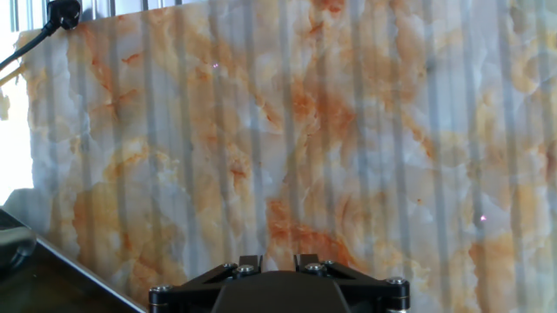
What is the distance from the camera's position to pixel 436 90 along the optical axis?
438mm

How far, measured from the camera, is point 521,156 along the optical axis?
43.1cm

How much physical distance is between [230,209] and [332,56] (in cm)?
21.0

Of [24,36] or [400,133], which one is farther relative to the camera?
[24,36]

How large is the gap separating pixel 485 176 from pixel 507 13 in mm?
181

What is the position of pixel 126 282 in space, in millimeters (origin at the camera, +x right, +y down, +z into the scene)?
(-181, 140, 459)

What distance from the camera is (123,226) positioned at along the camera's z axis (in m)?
0.460

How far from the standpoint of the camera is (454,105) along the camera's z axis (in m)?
0.436

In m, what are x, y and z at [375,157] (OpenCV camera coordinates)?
(0.105, -0.005, 0.441)

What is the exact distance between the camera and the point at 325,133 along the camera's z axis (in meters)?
0.445

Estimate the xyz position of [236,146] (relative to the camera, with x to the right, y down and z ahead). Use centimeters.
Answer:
(-5.3, -1.8, 45.2)

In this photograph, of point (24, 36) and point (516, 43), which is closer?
point (516, 43)

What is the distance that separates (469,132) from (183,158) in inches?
12.73

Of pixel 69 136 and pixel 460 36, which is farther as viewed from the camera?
pixel 69 136

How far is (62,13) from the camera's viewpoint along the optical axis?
17.26 inches

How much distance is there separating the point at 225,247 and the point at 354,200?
15.7cm

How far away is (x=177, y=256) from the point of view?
0.455 metres

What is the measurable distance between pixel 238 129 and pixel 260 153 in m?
0.038

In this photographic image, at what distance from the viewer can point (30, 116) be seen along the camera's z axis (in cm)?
46.8

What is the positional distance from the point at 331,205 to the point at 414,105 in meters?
0.145

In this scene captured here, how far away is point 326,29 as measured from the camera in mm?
446
